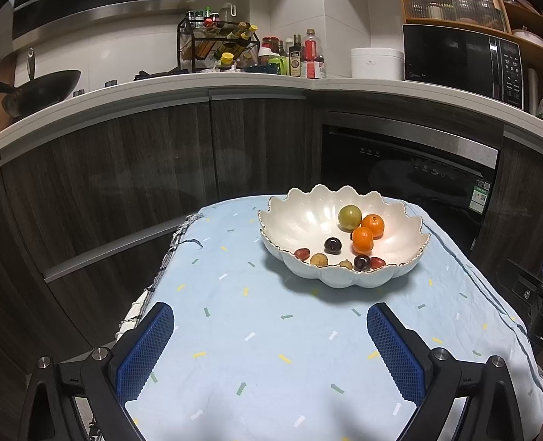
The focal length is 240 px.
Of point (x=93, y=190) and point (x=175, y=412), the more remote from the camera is point (x=93, y=190).
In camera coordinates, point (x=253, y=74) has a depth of 22.6 inches.
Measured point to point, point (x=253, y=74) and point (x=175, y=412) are 28.9 inches apart.
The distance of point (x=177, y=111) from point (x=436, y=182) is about 27.8 inches.
